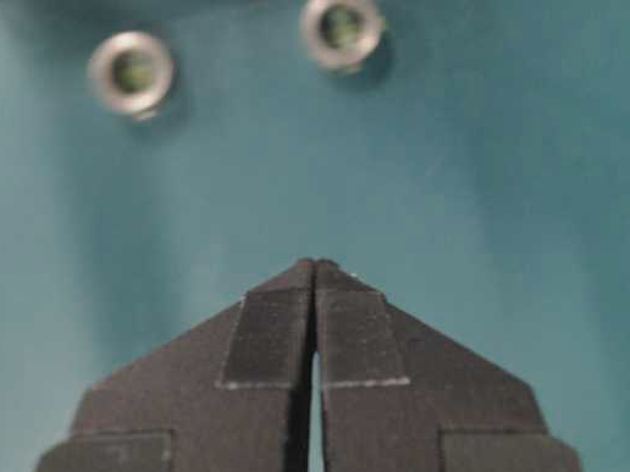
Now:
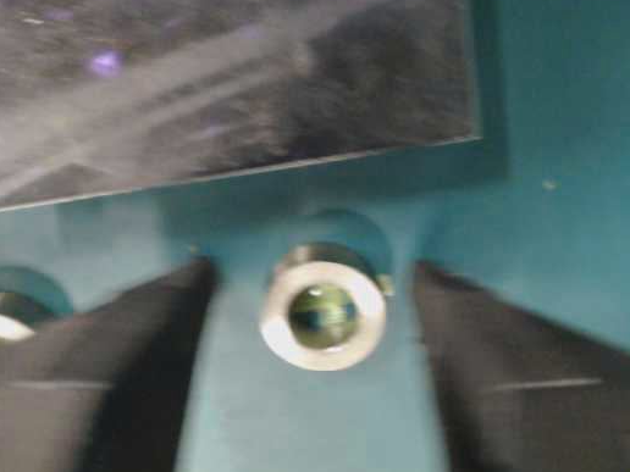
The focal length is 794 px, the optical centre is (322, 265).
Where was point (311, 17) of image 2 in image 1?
out of view
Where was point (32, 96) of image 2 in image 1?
out of view
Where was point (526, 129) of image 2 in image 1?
out of view
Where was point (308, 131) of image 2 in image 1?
out of view
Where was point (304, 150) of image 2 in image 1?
out of view
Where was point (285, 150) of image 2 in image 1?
out of view
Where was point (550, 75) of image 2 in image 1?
out of view
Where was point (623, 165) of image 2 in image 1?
out of view
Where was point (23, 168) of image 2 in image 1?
out of view
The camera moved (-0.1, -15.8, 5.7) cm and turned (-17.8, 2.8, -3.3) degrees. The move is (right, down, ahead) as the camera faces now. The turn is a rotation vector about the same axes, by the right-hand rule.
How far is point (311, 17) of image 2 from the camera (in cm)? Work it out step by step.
Same point in image 1: out of view, so can't triangulate
Depth by eye: about 12.4 cm
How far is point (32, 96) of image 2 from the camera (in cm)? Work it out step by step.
Same point in image 1: out of view, so can't triangulate
Depth by eye: about 12.8 cm
